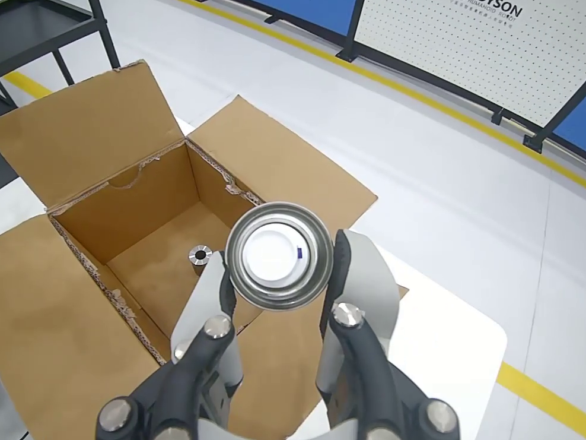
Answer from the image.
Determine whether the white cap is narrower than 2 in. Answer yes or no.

yes

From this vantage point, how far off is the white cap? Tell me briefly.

Roughly 4.3 in from the viewpoint.

